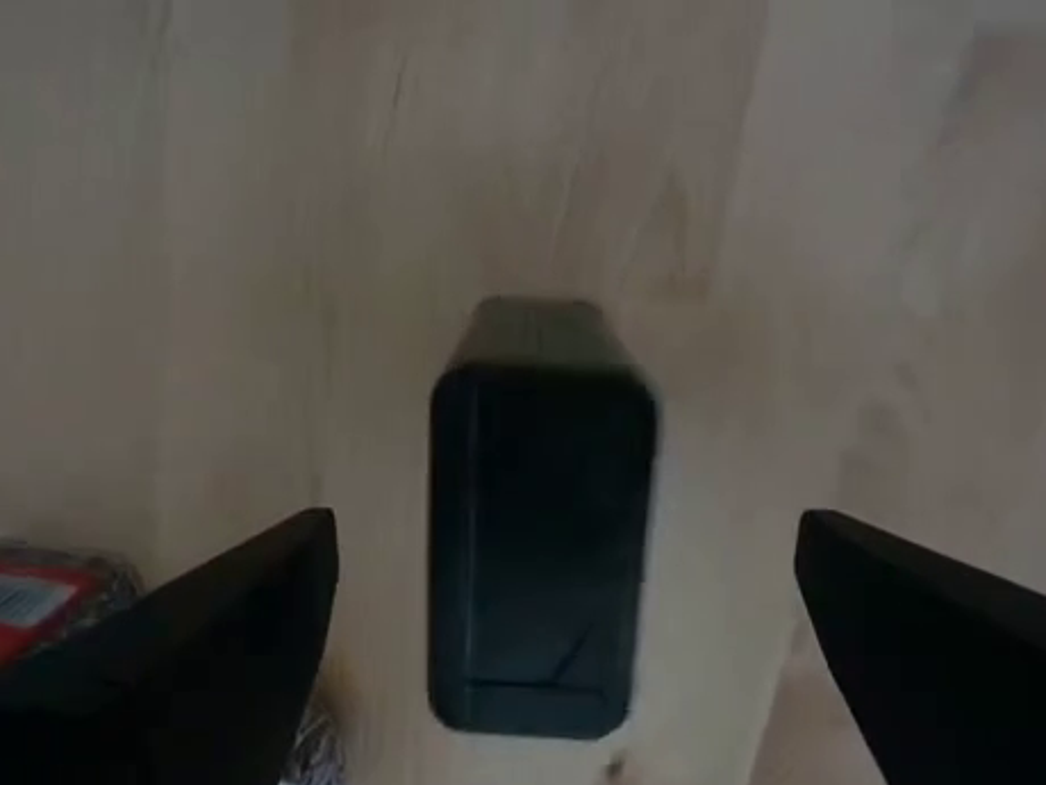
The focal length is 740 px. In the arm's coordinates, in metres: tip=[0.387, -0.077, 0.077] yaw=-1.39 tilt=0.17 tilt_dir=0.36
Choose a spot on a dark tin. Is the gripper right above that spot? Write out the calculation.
Dark tin: pixel (544, 522)
Where the gripper would land: (573, 545)
Offset right in the picture ≈ -0.005 m
Offset up in the picture ≈ 0.007 m
Picture right, in the arm's axes = (cos(yaw), sin(yaw)) = (cos(-1.39), sin(-1.39)) = (0.180, -0.984)
Picture up, in the arm's axes = (-sin(yaw), cos(yaw)) = (0.984, 0.180)
Move = offset right × picture right + offset up × picture up = -0.005 × (0.180, -0.984) + 0.007 × (0.984, 0.180) = (0.006, 0.006) m
New position = tip + move = (0.387, -0.077) + (0.006, 0.006) = (0.393, -0.071) m
Length of the move = √(0.006² + 0.006²) = 0.008 m
Lined up (within 0.02 m)? 0.008 < 0.02, so yes
